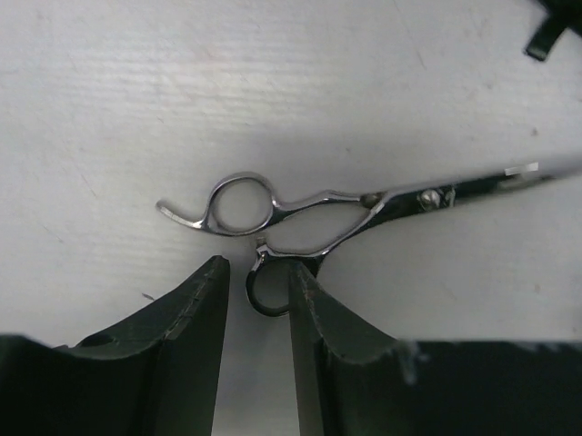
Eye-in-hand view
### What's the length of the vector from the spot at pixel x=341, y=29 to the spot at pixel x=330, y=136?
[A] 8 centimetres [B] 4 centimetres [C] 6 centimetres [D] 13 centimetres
[B]

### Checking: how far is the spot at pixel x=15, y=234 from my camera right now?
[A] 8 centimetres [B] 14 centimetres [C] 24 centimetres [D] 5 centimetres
[B]

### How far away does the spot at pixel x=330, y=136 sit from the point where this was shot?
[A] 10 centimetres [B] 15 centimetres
[B]

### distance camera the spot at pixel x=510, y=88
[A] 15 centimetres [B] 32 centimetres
[A]

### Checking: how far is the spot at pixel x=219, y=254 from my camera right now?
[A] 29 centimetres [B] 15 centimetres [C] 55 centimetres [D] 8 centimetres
[B]

